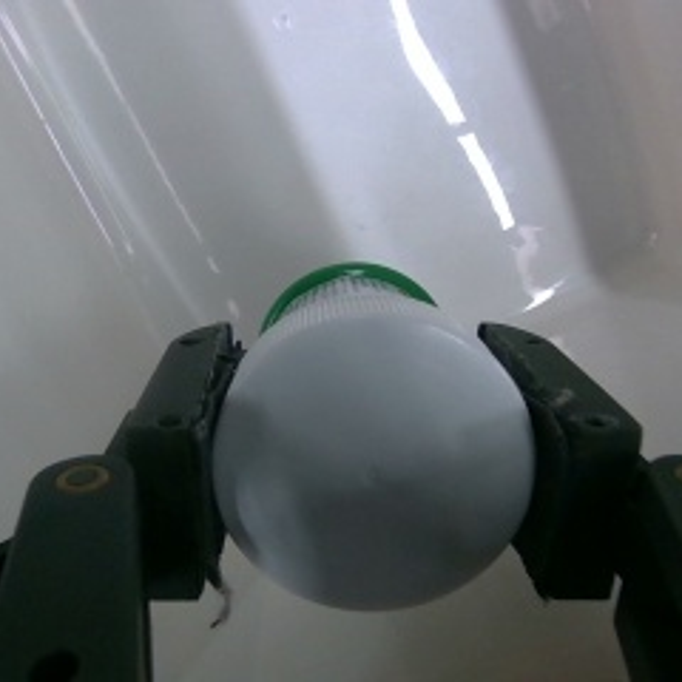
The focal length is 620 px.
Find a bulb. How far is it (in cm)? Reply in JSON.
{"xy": [376, 433], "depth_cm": 7.6}
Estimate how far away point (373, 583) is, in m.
0.080
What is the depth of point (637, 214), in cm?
17.7
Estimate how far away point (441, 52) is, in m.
0.168
